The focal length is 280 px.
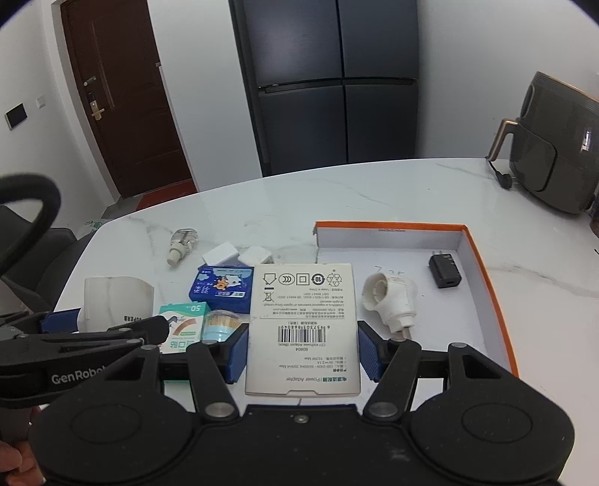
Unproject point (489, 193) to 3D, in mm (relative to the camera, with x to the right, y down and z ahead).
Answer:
(412, -156, 502)

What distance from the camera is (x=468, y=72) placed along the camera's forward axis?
79.3 cm

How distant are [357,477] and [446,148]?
1.454 meters

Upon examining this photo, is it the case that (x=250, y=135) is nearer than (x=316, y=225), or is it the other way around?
(x=316, y=225)

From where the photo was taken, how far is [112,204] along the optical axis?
206.2 cm

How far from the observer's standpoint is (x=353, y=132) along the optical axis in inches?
50.38

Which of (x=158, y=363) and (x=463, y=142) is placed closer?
(x=158, y=363)

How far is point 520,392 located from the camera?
0.166 ft

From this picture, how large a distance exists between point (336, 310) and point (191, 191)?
218.6 cm

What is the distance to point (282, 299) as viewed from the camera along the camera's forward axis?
5.46 inches

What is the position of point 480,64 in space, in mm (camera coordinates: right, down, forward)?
(690, -773, 707)

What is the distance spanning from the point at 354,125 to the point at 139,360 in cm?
141.1

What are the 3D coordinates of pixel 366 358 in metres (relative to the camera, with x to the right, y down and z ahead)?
(0.027, 0.040, 0.113)

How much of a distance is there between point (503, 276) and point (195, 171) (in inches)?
52.50

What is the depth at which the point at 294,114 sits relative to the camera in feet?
3.864

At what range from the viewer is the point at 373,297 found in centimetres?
32.5

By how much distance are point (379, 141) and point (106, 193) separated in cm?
218.2

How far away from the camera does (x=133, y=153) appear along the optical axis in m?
1.898

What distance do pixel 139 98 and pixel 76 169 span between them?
730 mm

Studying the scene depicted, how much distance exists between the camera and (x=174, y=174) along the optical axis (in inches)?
83.51

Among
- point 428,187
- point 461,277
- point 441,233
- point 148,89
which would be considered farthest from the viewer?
point 148,89

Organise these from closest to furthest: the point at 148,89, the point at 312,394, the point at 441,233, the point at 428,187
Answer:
1. the point at 312,394
2. the point at 441,233
3. the point at 428,187
4. the point at 148,89

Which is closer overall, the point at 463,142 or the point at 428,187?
the point at 428,187
